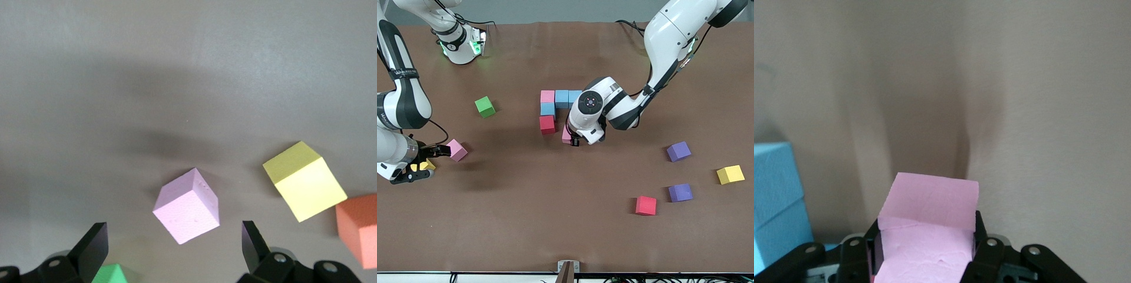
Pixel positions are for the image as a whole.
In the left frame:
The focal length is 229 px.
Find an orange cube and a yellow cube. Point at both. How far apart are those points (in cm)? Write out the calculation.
Orange cube: at (359, 227), depth: about 27.1 cm
Yellow cube: at (306, 180), depth: about 25.7 cm
Gap in the image plane: about 9.3 cm
Depth gap = 27.1 - 25.7 = 1.4 cm
Straight-line distance = sqrt(gap in the image plane^2 + depth gap^2) = sqrt(9.3^2 + 1.4^2) = 9.4 cm
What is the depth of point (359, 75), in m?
0.269
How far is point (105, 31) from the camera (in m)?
0.277
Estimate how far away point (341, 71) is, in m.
0.269
